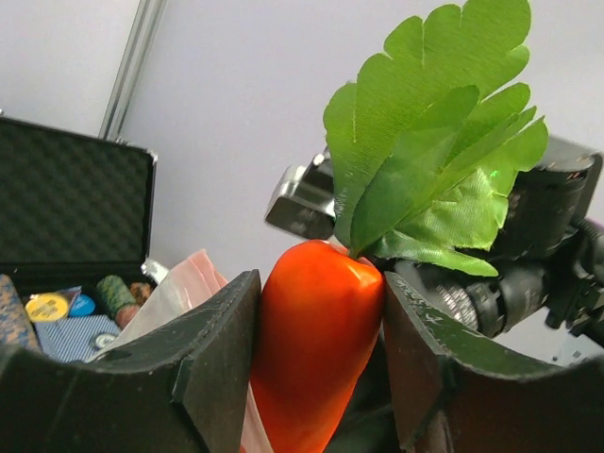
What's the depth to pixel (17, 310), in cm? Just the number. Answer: 50.7
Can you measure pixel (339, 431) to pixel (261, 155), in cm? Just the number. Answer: 63.8
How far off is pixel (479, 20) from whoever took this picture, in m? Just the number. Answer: 0.116
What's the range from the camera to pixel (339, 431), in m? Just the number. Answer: 0.178
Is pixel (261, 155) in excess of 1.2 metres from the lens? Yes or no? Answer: no
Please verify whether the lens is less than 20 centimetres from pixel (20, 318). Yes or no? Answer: no
